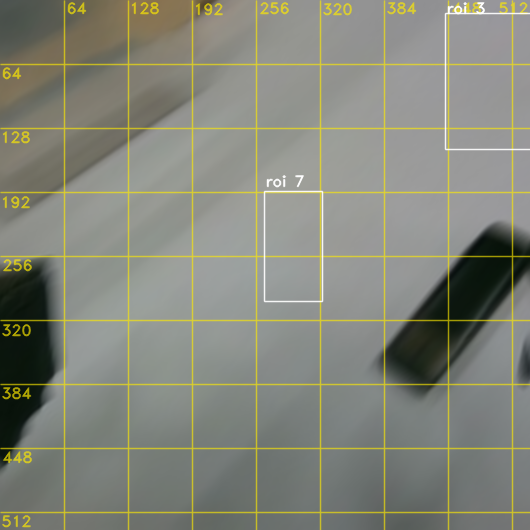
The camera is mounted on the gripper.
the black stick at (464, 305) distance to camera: 14.4 cm
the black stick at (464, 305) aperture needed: 1.6 cm
